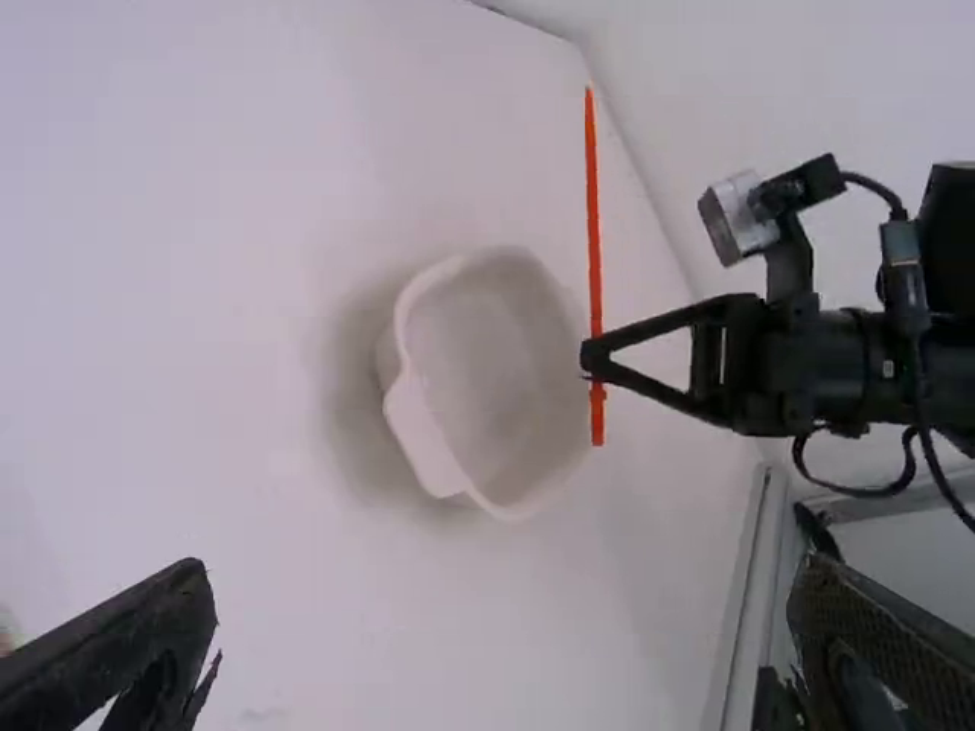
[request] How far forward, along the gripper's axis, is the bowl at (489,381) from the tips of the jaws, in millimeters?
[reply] 287
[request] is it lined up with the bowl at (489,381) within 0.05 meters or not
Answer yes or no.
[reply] no
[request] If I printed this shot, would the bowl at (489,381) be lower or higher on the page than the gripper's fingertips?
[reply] higher
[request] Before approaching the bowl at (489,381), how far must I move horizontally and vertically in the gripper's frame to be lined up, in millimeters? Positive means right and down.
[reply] [-8, 110]
